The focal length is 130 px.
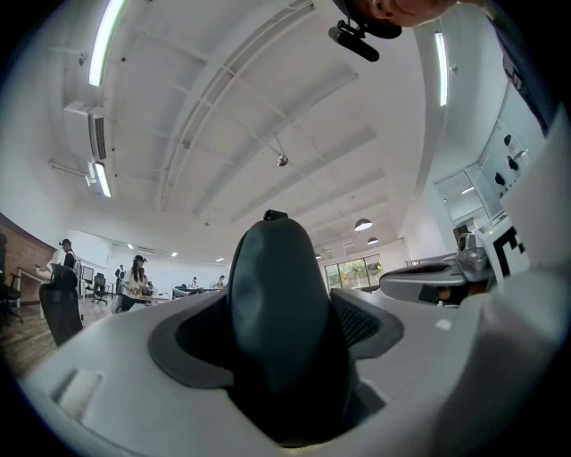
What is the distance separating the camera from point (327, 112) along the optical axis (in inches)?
79.24

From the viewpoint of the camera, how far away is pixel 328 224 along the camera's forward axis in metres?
5.916

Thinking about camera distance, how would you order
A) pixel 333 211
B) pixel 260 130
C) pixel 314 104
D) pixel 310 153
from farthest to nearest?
pixel 333 211 → pixel 310 153 → pixel 260 130 → pixel 314 104

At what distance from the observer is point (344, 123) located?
7.323 ft

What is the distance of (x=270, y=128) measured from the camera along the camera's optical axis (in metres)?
2.272

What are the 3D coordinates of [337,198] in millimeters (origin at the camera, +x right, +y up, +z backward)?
(1995, 924, -4445)

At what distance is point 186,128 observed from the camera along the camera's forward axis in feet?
5.376

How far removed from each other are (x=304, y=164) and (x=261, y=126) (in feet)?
4.916

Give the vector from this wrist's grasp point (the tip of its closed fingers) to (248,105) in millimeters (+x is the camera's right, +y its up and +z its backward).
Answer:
(-553, 2060, -1667)

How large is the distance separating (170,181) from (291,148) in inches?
119.40

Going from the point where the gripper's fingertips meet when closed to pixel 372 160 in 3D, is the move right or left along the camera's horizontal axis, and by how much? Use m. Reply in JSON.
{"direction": "right", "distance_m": 2.515}

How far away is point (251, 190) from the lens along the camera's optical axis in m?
4.059

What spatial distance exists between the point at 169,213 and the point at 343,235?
7.967 meters

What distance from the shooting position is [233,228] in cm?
564.5

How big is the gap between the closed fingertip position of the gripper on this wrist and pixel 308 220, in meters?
5.932

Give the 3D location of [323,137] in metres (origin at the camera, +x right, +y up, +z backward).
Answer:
(0.935, 1.916, -2.569)

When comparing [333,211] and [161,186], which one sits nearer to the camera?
[161,186]

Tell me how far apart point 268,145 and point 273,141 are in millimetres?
590

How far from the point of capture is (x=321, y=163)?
3.205 metres

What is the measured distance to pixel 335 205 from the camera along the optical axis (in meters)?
4.827

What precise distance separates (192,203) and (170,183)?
118.6 cm

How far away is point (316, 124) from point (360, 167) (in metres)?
1.935

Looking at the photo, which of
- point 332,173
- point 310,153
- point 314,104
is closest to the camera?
point 314,104

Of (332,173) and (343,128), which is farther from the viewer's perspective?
(332,173)

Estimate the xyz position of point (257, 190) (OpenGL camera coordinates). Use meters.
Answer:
(-0.744, 1.085, -4.119)
